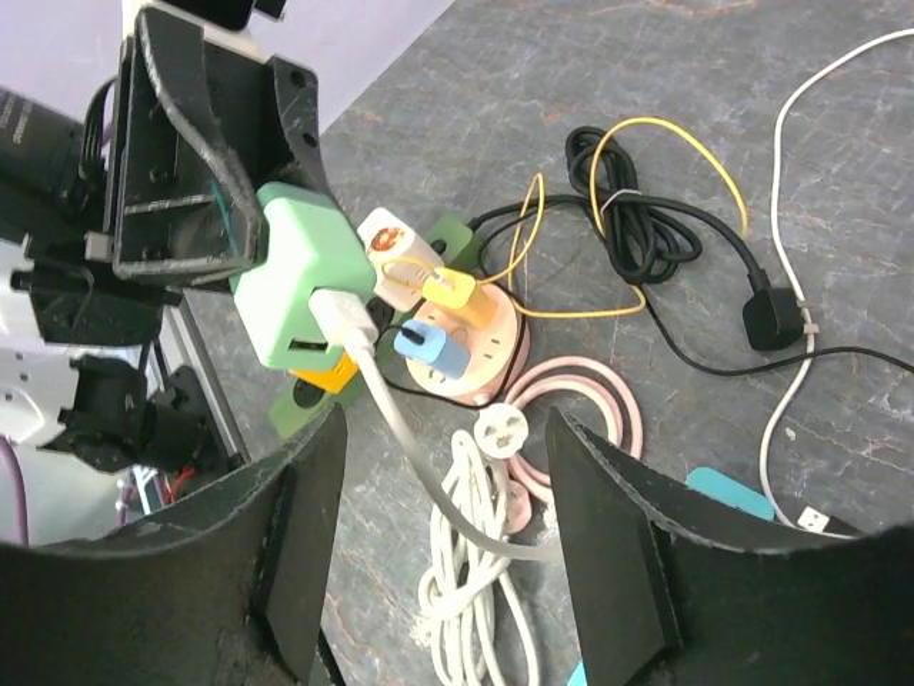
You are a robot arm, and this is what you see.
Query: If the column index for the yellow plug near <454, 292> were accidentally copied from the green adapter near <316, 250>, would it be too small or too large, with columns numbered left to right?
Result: too small
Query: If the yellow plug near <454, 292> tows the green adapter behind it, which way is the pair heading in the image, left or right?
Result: right
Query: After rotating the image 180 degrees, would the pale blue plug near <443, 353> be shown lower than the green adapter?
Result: no
